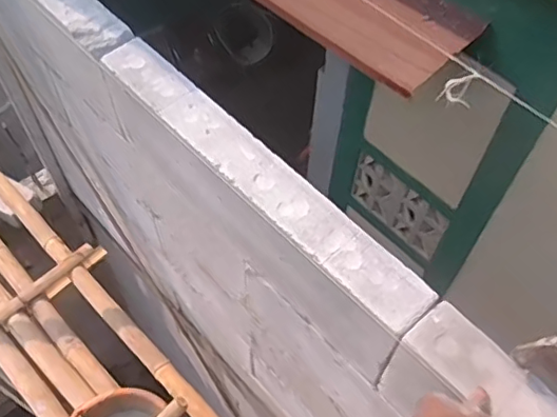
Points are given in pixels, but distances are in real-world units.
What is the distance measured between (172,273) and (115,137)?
1.432 feet

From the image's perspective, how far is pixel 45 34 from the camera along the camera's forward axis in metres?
1.027

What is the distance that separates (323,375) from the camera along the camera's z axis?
97.5 centimetres

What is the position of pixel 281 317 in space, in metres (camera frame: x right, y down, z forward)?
(0.004, 0.178, 0.961)

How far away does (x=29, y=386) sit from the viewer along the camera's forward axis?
1.419 m

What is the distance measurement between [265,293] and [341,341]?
0.170 m

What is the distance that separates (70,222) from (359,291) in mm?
1463

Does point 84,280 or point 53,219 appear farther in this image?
point 53,219

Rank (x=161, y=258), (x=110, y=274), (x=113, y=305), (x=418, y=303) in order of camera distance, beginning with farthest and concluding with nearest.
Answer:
1. (x=110, y=274)
2. (x=113, y=305)
3. (x=161, y=258)
4. (x=418, y=303)

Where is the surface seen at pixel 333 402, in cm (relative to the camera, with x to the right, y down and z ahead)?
(9.6, 33.8, 102.3)

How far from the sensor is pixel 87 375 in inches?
56.75

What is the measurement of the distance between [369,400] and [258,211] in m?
0.346

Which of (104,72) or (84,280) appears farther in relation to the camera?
(84,280)

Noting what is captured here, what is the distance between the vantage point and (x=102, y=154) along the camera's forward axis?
4.030ft

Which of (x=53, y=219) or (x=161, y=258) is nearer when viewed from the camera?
(x=161, y=258)

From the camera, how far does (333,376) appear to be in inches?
36.84

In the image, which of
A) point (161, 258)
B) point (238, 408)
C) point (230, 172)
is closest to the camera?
point (230, 172)

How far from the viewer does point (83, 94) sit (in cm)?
107.0

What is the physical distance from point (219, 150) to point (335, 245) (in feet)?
0.688

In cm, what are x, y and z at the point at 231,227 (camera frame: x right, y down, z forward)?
(-7.1, 3.0, 89.3)

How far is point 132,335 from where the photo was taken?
1.514 metres

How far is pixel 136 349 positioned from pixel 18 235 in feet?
2.239

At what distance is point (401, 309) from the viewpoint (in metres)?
0.682
